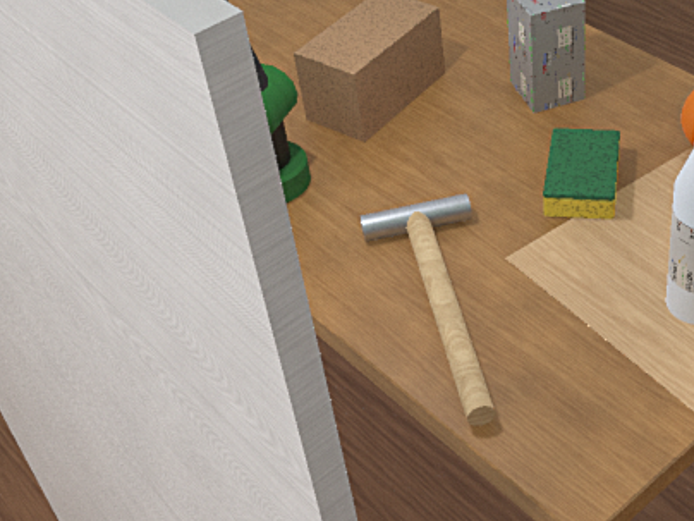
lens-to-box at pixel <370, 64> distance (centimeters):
121
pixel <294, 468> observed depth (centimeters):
58
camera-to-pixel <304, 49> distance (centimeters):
125
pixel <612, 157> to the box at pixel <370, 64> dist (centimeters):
28
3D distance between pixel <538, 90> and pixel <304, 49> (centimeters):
26
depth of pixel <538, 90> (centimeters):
124
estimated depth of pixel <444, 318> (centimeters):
101
